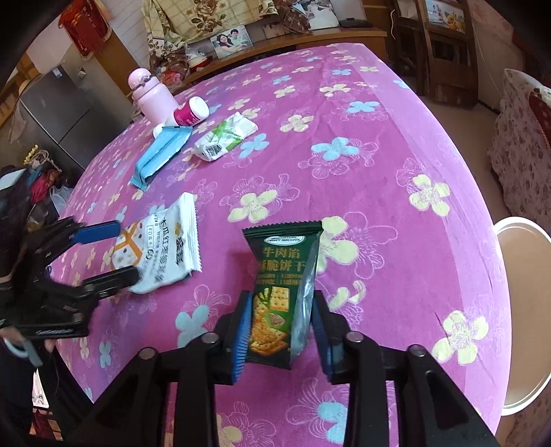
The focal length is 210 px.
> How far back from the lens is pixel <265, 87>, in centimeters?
31 cm, roughly.
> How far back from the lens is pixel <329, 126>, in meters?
Looks like 0.20 m.
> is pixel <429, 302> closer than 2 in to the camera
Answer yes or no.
no
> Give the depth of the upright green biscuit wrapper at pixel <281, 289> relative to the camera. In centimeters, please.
Looks like 11 cm.
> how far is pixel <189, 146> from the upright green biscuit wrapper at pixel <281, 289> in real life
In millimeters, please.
Straight line: 283 mm.
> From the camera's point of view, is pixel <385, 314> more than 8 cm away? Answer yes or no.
yes
